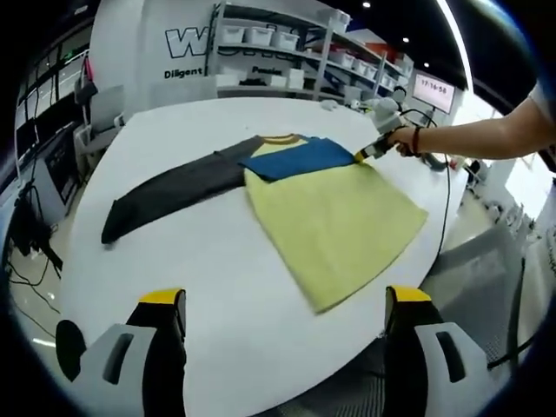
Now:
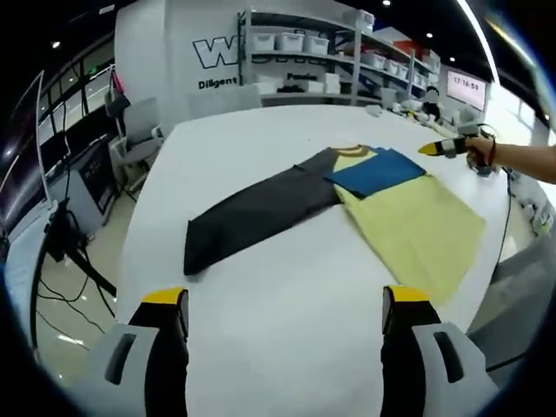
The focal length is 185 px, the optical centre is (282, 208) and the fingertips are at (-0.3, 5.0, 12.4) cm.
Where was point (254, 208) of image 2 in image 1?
[167, 188]
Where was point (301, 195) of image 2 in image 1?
[205, 177]
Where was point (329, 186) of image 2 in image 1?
[239, 170]
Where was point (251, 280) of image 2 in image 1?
[149, 248]
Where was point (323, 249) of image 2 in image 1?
[214, 225]
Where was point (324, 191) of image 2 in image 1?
[230, 174]
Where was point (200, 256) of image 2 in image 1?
[115, 228]
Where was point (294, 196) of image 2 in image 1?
[199, 178]
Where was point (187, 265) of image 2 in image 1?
[104, 235]
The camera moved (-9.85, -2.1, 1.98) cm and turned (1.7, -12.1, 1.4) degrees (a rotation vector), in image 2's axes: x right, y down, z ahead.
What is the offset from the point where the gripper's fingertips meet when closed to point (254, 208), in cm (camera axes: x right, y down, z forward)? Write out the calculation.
In image 1: (167, 188)
Lens distortion: too large to triangulate
Estimated depth ≈ 29.6 cm
Right of the camera = (x − centre x) × depth / focal length = (254 − 282) × 29.6 / 185 = -4.5 cm
Down from the camera = (y − centre y) × depth / focal length = (208 − 208) × 29.6 / 185 = 0.0 cm
Offset = (right, down, depth) − fingertips = (-4.5, 0.0, 29.6) − (-0.3, 5.0, 12.4) = (-4.2, -5.0, 17.2) cm
Between the fingers? no
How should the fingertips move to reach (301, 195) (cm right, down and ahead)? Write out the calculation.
In image 1: (205, 177)
Lens distortion: too large to triangulate
Estimated depth ≈ 31.7 cm
Right of the camera = (x − centre x) × depth / focal length = (301 − 282) × 31.7 / 185 = 3.3 cm
Down from the camera = (y − centre y) × depth / focal length = (195 − 208) × 31.7 / 185 = -2.2 cm
Offset = (right, down, depth) − fingertips = (3.3, -2.2, 31.7) − (-0.3, 5.0, 12.4) = (3.6, -7.2, 19.3) cm
Between the fingers? no
